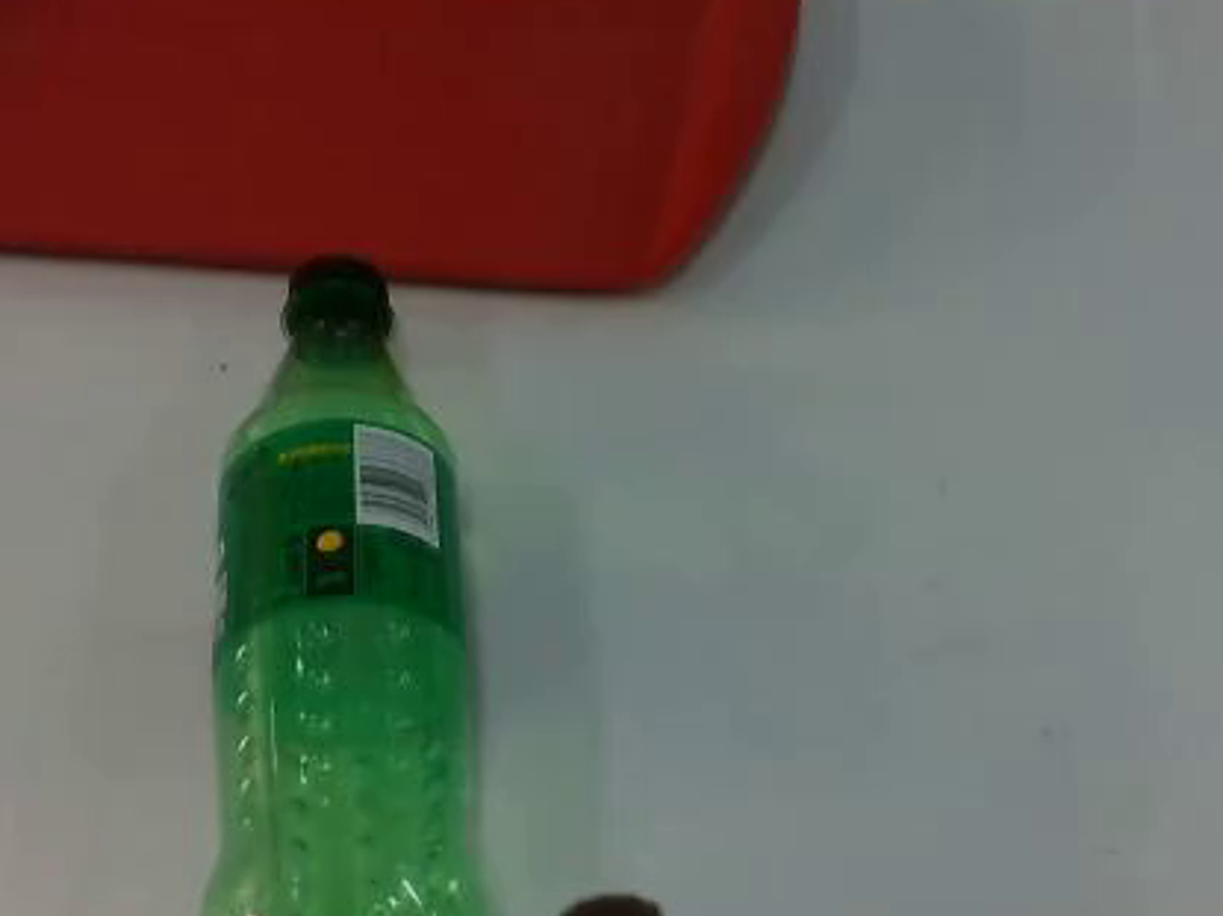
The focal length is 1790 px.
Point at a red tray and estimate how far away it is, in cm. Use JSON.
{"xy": [484, 57], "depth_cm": 65.3}
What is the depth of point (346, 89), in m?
0.643
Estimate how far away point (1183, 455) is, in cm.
52.7
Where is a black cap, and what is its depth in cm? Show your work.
Pixel: (340, 293)
Opposite edges: (290, 294), (387, 298)
Size in the image = √((387 − 290)² + (298 − 294)²) = 97 px
Actual size ≈ 2.7 cm
Depth = focal length × actual size ÷ size in the image = 1790 × 2.7 ÷ 97 = 49.8 cm
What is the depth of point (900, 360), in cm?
55.5
